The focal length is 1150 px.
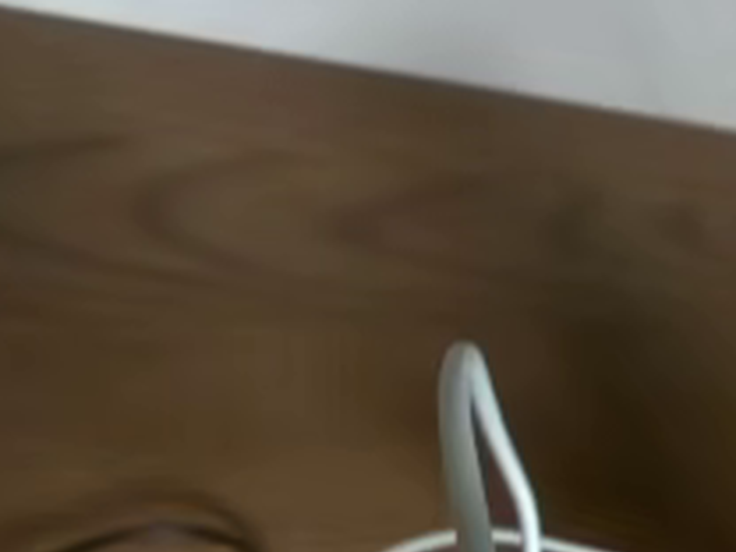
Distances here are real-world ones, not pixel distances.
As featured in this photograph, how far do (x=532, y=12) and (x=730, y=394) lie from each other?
24.7 centimetres

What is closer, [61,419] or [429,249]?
[61,419]

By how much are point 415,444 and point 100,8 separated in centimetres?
26.2

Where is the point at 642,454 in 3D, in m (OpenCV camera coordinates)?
(0.148, 0.096, 0.606)

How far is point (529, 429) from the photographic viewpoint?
0.58m

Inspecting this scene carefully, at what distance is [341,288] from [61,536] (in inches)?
7.14

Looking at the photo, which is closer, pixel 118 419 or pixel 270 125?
pixel 118 419

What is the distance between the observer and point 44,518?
46.6 cm

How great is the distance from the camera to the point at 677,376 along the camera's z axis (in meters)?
0.64

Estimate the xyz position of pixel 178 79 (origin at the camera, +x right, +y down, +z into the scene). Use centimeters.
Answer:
(-9.3, -9.9, 59.4)

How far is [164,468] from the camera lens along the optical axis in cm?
49.4

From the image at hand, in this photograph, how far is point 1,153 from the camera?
1.749ft

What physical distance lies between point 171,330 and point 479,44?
0.25 metres

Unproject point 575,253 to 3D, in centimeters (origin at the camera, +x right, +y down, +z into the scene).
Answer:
(12.0, -1.3, 65.4)

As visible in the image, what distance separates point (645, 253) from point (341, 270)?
0.20 meters

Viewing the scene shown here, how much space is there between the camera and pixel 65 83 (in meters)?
0.56

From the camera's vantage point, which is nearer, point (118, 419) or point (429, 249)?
point (118, 419)

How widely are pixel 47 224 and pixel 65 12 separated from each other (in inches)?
4.64

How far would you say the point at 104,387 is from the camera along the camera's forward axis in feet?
1.65

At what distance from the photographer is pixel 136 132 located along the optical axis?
1.863 feet

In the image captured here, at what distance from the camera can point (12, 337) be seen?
49.5 cm
